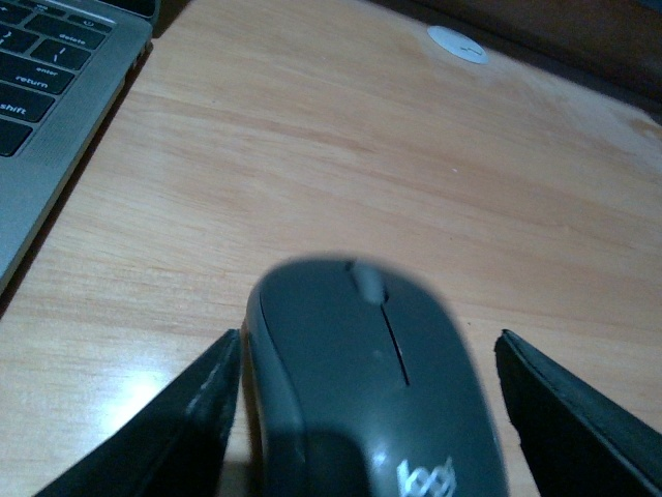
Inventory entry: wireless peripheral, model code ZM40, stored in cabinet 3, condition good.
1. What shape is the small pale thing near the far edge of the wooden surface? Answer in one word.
Oval
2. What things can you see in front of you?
I can see a computer mouse, part of a laptop and a small pale sticker or disc on a wooden surface.
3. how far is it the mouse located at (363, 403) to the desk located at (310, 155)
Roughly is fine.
approx 15 centimetres
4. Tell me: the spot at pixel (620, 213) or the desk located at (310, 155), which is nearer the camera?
It's the desk located at (310, 155).
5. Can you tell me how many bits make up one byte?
Eight bits
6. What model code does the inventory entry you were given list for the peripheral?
The listed model code is ZM40.
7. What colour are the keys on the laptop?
The laptop's keys are black.
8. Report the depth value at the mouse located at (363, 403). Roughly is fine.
Depth: 9 centimetres.
